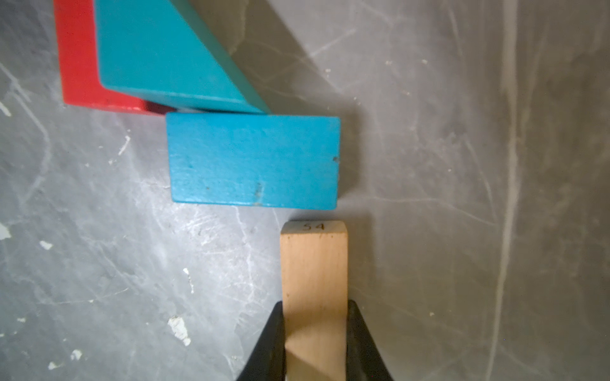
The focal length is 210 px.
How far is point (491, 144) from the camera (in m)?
0.083
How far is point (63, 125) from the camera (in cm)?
9.0
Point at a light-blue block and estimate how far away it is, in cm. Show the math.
Location: (257, 160)
Edge pixels: (169, 158), (338, 163)
Span in the image = sqrt((338 - 169)**2 + (163 - 158)**2) = 169 px
Real span ~ 5.8 cm
Distance = focal length * real span / span in the image = 210 * 5.8 / 169 = 7.2 cm
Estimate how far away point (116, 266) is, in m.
0.099
